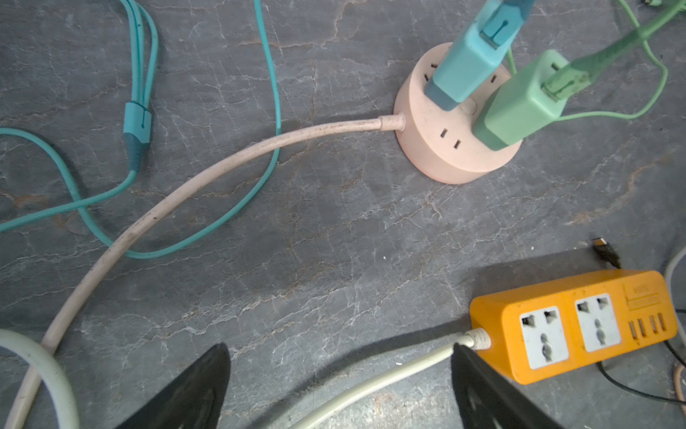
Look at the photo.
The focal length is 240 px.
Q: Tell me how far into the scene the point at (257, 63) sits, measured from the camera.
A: 7.4 inches
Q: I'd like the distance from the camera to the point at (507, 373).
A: 6.3 inches
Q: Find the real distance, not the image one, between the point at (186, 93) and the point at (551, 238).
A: 12.7 inches
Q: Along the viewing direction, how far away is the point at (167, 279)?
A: 6.1 inches
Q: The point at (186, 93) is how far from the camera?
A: 6.8 inches
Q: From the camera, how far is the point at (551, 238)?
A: 8.5 inches
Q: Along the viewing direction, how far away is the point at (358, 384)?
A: 6.0 inches
